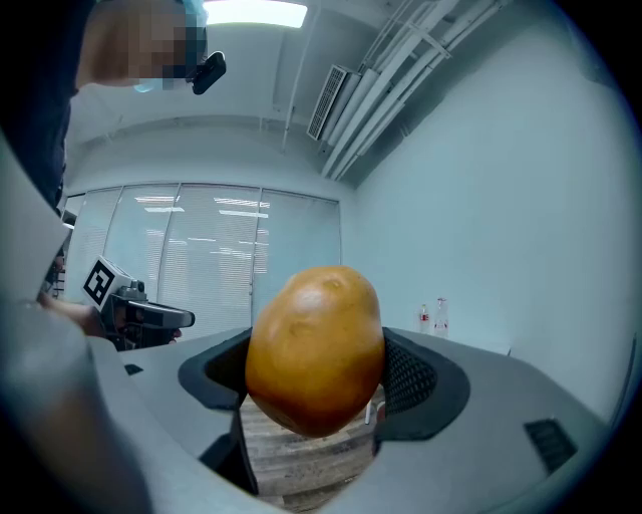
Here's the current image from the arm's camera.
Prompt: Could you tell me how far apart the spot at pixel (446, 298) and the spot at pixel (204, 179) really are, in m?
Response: 2.98 m

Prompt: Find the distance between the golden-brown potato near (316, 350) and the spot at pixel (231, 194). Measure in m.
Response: 2.22 m

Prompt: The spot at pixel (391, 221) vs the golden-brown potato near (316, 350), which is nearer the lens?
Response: the golden-brown potato near (316, 350)

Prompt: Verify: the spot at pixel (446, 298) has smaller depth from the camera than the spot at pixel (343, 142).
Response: yep

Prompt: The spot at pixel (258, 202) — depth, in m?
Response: 1.85 m

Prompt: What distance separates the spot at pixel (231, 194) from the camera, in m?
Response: 1.74 m

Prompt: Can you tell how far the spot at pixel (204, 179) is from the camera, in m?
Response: 1.65 m

